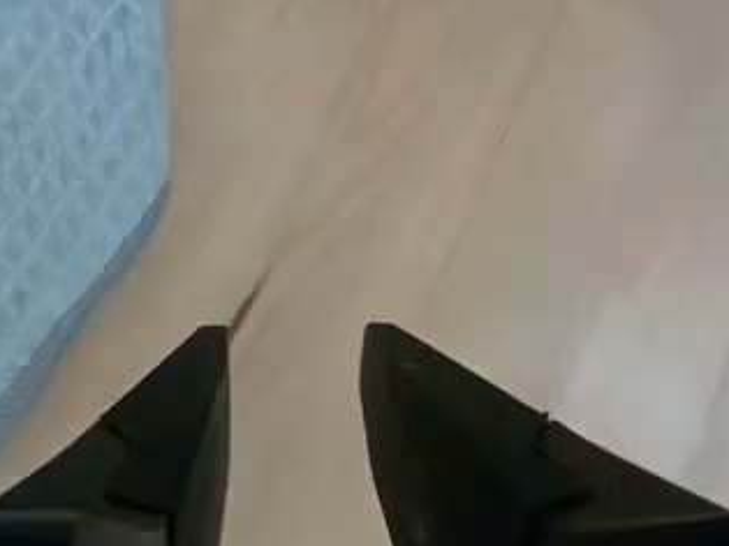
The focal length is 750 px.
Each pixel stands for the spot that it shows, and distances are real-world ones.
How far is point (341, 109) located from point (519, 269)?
0.064 meters

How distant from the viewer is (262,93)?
17.4 cm

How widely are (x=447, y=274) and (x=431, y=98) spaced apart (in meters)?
0.045

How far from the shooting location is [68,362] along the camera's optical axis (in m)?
0.157

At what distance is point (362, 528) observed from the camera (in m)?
0.191

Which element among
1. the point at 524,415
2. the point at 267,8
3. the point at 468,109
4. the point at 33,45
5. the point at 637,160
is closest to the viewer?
the point at 524,415

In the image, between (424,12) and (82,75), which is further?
(424,12)

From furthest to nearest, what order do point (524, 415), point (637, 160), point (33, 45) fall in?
point (637, 160)
point (33, 45)
point (524, 415)

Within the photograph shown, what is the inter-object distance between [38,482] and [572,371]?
17.6 cm

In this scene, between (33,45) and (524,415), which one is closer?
(524,415)

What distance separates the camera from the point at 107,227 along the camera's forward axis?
0.159m

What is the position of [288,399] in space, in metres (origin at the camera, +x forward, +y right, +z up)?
(0.180, -0.019, -0.030)

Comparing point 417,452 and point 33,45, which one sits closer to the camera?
point 417,452

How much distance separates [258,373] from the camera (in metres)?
0.177

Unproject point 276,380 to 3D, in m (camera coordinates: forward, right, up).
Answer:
(0.179, -0.021, -0.025)

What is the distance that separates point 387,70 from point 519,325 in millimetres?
75

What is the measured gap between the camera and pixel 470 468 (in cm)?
7.2

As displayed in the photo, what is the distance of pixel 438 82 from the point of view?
0.194m

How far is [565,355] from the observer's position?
8.45 inches

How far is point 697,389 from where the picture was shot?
23.5 centimetres

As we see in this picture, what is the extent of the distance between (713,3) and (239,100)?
0.146m

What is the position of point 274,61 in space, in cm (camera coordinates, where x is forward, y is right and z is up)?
(17.4, -2.2, 5.0)

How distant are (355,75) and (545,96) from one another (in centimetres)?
5.5
